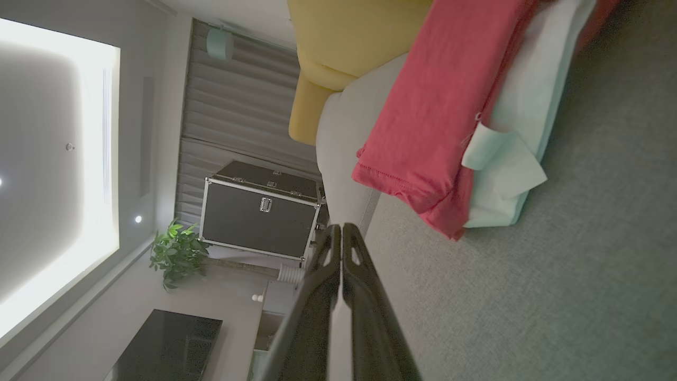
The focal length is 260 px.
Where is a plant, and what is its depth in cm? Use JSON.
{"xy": [177, 252], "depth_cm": 305.0}
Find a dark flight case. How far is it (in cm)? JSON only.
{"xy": [261, 208], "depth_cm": 272.0}
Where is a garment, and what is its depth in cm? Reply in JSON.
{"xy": [450, 101], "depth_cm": 17.6}
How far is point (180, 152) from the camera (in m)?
3.491
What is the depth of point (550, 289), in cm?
13.0
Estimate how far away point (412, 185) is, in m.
0.200
